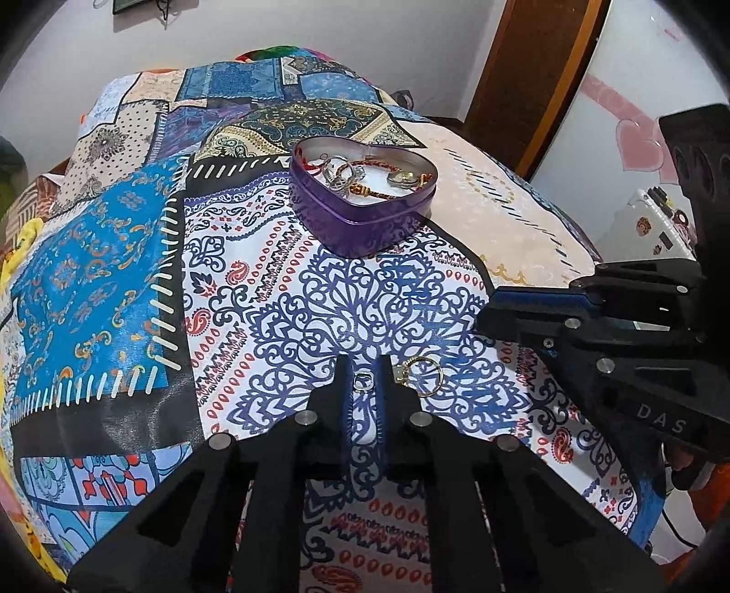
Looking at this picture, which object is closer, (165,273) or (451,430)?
(451,430)

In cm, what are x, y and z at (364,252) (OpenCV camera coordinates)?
(0.0, -2.3, 15.4)

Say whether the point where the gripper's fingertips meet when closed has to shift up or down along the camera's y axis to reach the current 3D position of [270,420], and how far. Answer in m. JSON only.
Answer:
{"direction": "down", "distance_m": 0.020}

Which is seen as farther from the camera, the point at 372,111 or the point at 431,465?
the point at 372,111

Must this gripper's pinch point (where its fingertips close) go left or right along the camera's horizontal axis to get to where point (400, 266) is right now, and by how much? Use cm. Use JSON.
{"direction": "right", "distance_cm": 2.0}

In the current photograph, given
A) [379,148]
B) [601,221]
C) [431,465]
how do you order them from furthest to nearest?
1. [601,221]
2. [379,148]
3. [431,465]

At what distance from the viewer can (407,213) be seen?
6.09 inches

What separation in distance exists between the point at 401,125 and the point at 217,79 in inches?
20.87

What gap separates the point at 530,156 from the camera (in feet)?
3.164

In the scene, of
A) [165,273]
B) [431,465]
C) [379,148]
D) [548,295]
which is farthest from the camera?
[379,148]

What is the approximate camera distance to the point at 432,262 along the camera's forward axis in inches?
6.10

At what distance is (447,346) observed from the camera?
0.423 ft

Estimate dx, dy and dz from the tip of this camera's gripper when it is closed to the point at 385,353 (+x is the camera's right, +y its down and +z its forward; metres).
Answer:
(0.009, -0.008, -0.005)

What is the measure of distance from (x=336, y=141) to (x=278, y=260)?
4.12 inches

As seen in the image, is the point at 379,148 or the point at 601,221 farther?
the point at 601,221

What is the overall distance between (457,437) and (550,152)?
1.299m

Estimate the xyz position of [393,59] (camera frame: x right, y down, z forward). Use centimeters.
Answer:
(17.3, -143.3, 126.7)

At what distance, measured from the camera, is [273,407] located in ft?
0.365

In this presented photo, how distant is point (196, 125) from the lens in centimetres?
36.5

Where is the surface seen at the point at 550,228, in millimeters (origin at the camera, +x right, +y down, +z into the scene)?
(172, -61, 215)

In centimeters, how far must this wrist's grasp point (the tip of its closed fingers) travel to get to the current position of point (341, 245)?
6.5

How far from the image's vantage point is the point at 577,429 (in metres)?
0.092

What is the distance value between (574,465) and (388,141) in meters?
0.307

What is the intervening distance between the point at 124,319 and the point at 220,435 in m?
0.099

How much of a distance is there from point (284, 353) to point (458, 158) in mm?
267

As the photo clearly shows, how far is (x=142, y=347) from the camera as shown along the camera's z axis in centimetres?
10.5

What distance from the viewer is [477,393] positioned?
0.380ft
